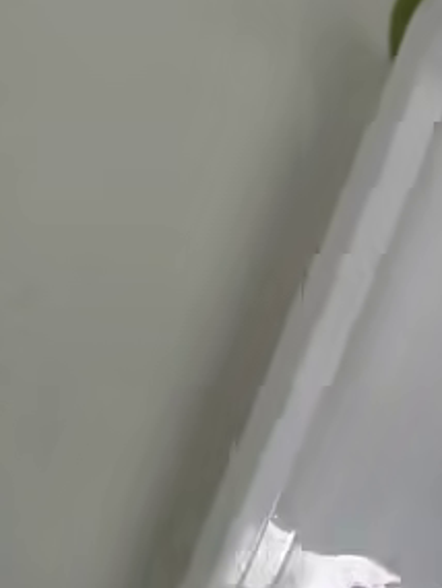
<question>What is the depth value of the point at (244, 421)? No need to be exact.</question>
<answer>32 centimeters</answer>
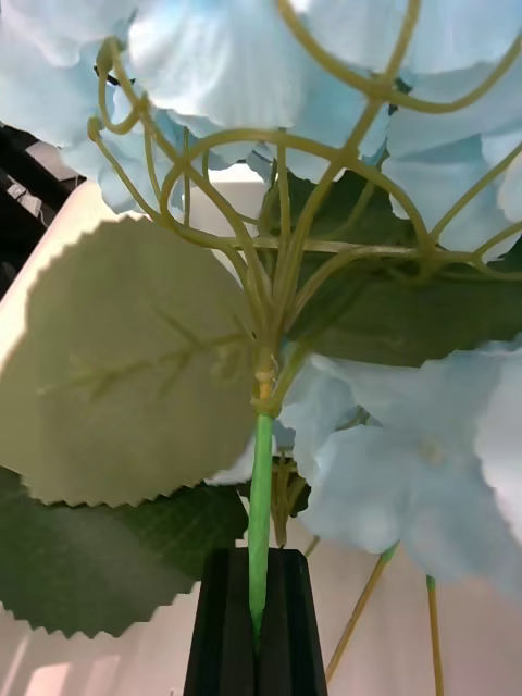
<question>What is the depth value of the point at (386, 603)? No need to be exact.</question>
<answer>21 centimeters</answer>
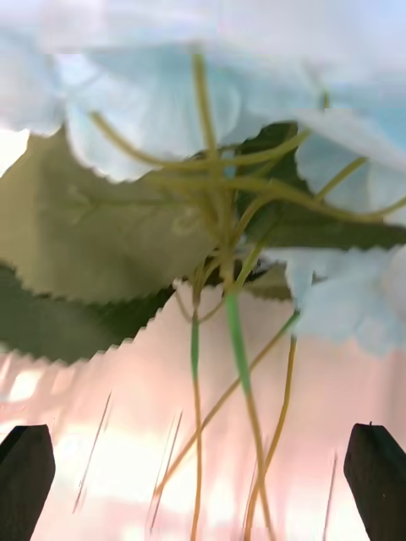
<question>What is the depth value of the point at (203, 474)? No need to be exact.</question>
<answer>22 centimeters</answer>
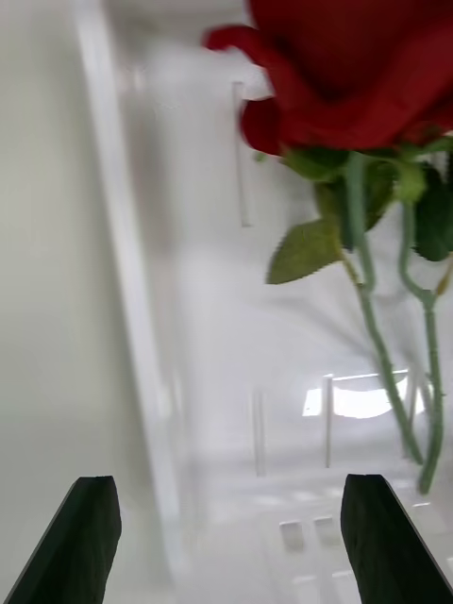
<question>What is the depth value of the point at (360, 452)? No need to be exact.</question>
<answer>28 centimeters</answer>
